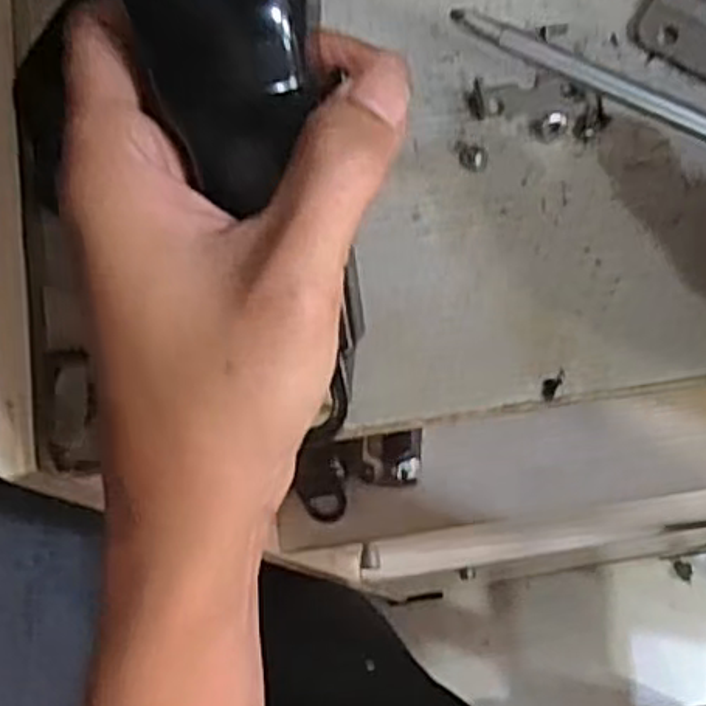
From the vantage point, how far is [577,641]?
106.6 cm

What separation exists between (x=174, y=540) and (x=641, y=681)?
96.0 cm

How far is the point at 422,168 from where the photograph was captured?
1.017 ft

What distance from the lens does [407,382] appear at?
29.3cm

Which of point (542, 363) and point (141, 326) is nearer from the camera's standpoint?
point (141, 326)

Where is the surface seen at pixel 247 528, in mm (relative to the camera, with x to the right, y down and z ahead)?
(-28, 48, 253)

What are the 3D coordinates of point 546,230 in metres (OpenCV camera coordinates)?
(0.063, -0.039, 0.297)

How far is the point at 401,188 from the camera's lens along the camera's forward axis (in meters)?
0.310

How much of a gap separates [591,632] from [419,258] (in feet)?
2.927

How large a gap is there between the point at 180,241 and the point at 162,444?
50mm

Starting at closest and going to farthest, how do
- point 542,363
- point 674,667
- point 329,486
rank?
point 542,363, point 329,486, point 674,667

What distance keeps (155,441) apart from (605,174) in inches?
6.53

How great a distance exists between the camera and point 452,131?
312mm

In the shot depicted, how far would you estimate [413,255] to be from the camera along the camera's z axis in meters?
0.303

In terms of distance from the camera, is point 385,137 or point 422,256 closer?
point 385,137

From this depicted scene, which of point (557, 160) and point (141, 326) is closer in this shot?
point (141, 326)

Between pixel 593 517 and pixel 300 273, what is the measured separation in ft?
2.014

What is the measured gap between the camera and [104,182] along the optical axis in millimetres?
238

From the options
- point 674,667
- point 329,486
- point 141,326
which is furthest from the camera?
point 674,667

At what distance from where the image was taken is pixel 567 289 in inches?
11.45

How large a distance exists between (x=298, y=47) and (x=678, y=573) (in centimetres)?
99.4

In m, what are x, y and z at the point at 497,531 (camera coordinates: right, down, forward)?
(0.130, 0.161, 0.805)

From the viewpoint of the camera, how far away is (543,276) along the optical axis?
0.961 feet
